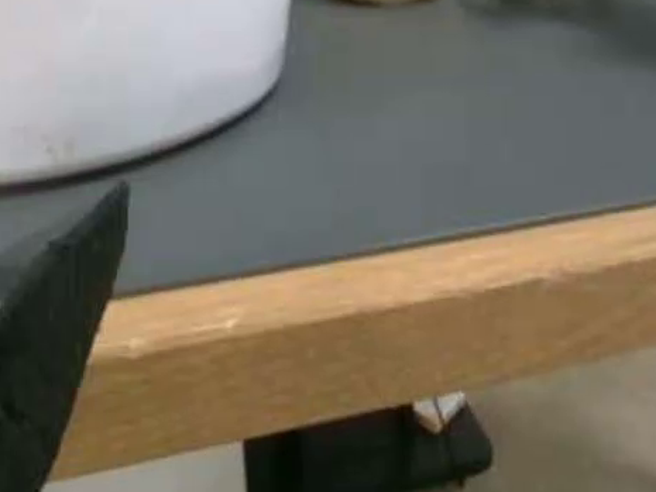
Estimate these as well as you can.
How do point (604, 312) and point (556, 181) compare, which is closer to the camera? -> Point (604, 312)
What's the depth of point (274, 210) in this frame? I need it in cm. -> 18.7 centimeters
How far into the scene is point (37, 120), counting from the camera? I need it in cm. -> 18.6 centimeters
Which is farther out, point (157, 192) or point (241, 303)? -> Point (157, 192)
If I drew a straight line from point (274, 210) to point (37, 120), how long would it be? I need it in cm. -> 6.6 centimeters
